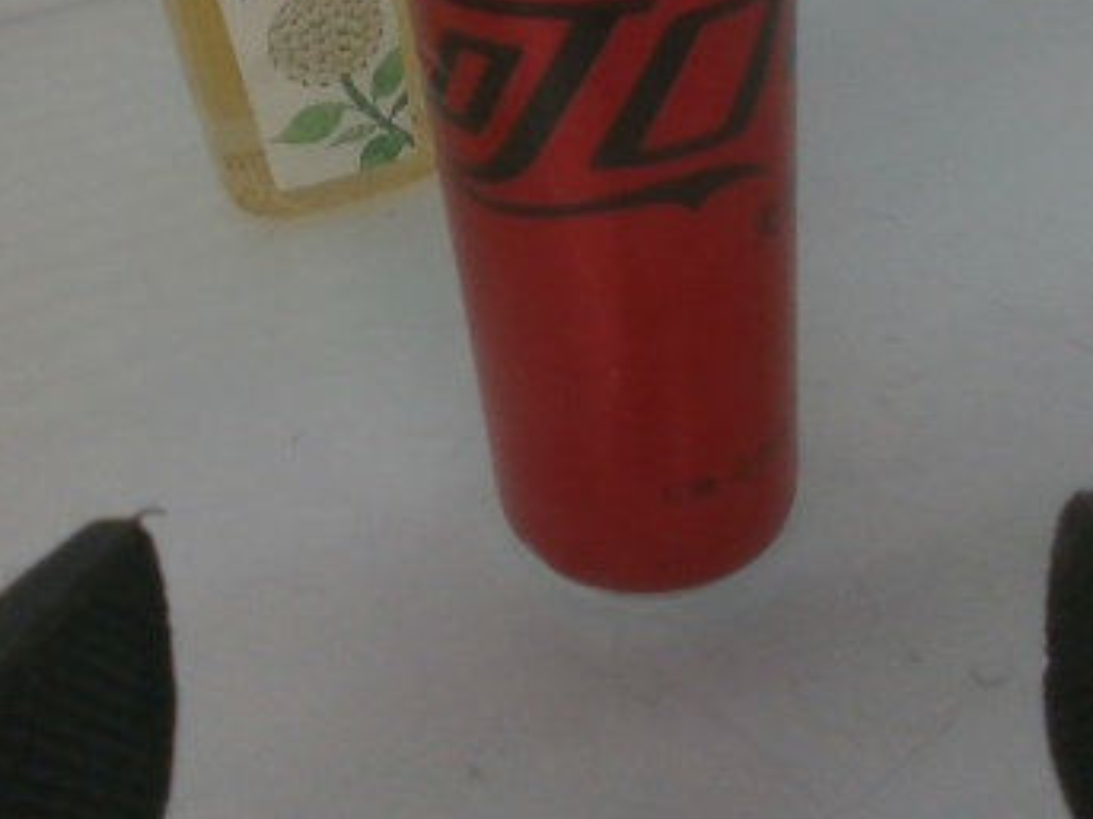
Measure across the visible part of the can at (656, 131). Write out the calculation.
Physical size ≈ 5.2 cm
Edges: (433, 133), (793, 131)
Size in the image = √((793 − 433)² + (133 − 131)²) = 360 px
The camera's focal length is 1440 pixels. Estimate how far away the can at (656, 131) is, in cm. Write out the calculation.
Depth = focal length × physical size ÷ size in the image = 1440 × 5.2 ÷ 360 = 20.8 cm
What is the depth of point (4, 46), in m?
0.472
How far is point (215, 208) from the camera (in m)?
0.377
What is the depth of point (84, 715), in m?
0.102
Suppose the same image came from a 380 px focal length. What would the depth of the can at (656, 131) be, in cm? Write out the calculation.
Depth = focal length × physical size ÷ size in the image = 380 × 5.2 ÷ 360 = 5.5 cm
